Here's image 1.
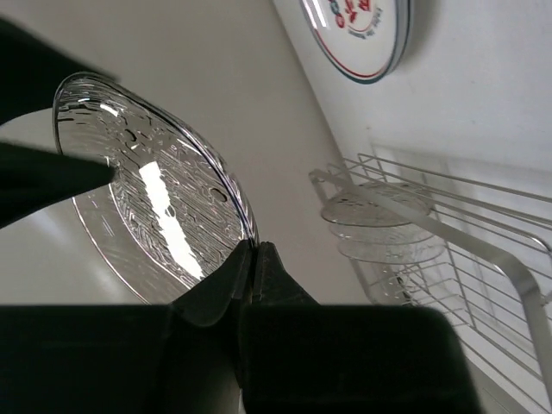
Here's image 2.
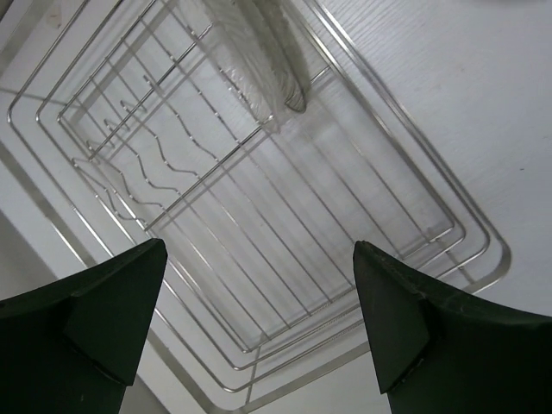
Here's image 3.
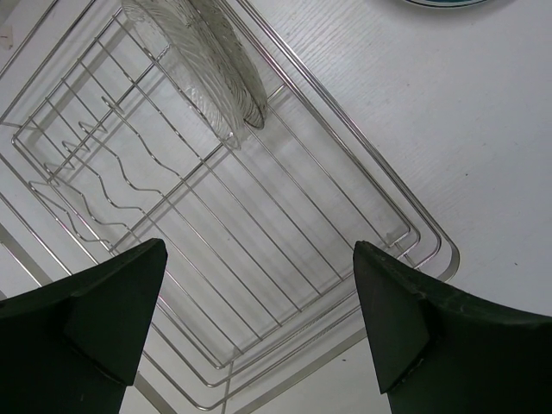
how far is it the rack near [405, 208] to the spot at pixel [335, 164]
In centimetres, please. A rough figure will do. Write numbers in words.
nine centimetres
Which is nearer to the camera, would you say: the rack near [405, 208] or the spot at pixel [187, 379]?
the rack near [405, 208]
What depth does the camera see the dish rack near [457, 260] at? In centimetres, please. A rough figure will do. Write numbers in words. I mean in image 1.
forty-nine centimetres
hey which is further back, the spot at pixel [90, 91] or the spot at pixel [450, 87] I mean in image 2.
the spot at pixel [90, 91]
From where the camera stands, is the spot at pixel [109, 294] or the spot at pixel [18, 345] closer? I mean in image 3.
the spot at pixel [18, 345]
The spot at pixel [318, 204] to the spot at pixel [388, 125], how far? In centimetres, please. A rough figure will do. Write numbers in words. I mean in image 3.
eleven centimetres
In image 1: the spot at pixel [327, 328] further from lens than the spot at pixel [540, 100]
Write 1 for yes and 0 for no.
0
